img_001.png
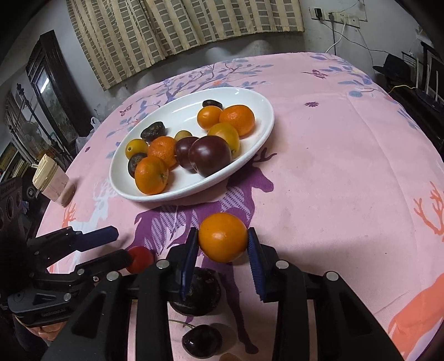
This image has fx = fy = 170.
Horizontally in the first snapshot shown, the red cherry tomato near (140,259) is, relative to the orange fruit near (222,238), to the left.
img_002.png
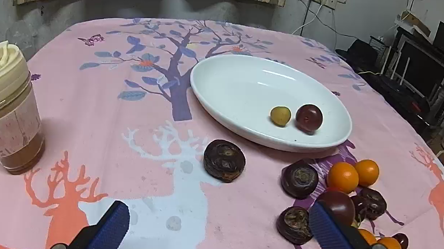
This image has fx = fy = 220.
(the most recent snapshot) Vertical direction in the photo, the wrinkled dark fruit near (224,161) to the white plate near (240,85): up.
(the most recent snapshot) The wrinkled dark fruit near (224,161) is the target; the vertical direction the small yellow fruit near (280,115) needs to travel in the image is down.
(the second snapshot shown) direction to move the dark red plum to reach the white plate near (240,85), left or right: left
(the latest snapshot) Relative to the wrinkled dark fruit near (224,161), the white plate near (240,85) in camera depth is farther.
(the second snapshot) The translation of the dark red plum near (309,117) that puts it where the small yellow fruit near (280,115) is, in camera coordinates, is 3.9cm left, 0.2cm up and 0.6cm forward.
